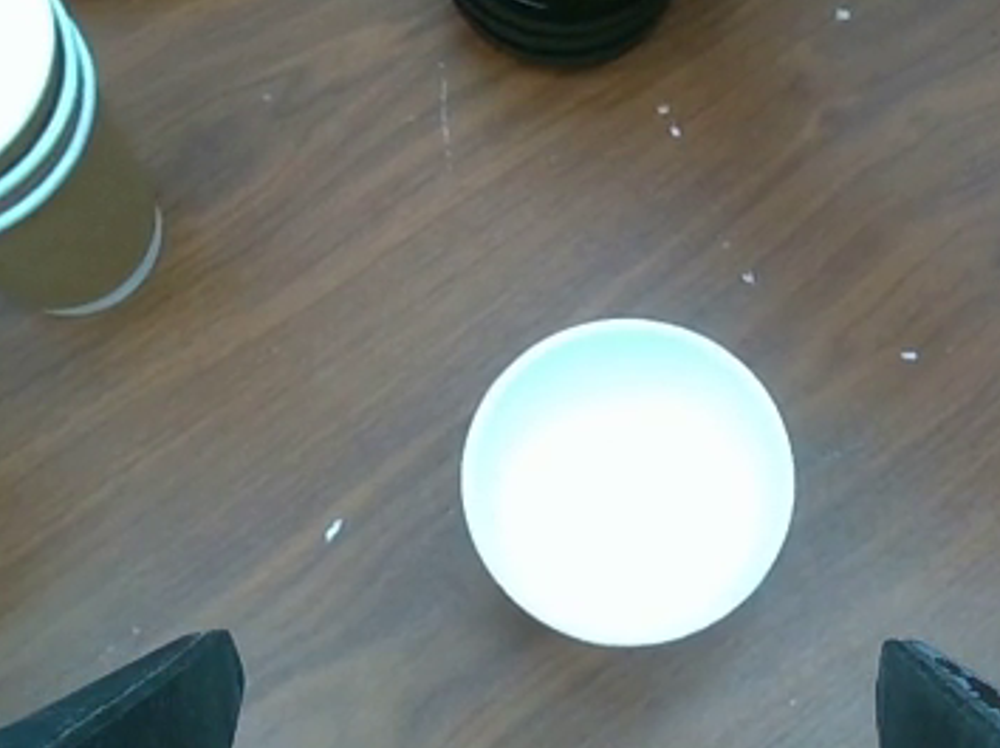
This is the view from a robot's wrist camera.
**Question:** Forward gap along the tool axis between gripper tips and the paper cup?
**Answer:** 12 cm

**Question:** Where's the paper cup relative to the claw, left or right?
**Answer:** right

